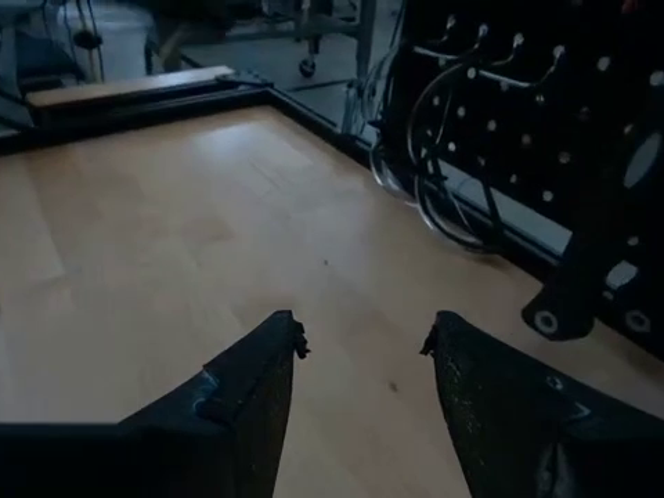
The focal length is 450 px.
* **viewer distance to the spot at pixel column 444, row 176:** 38.4 cm
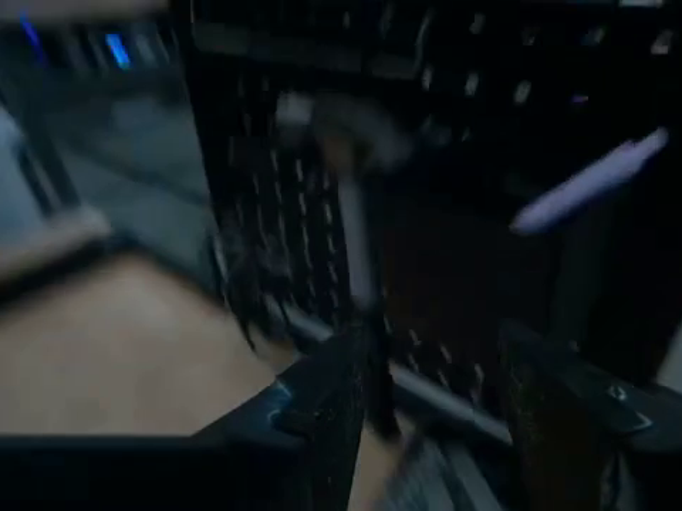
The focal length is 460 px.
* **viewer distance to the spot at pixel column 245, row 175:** 47.4 cm
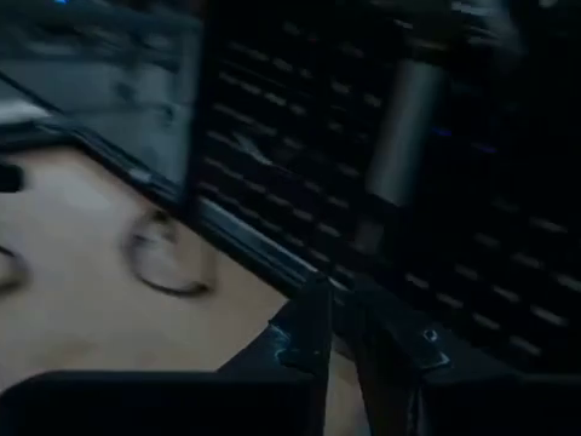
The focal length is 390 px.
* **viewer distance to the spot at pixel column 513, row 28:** 25.4 cm
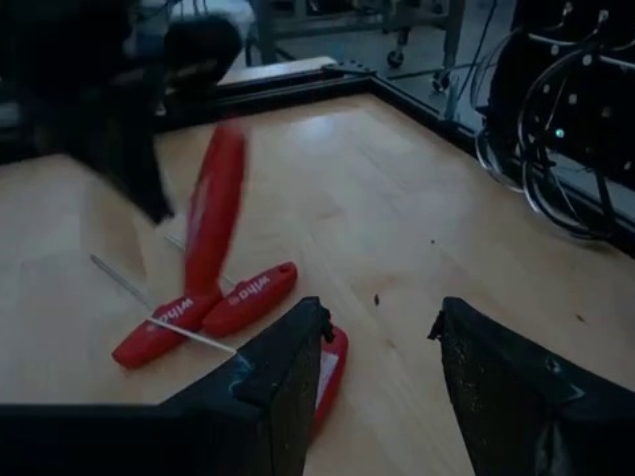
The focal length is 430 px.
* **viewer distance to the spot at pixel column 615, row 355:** 25.4 cm
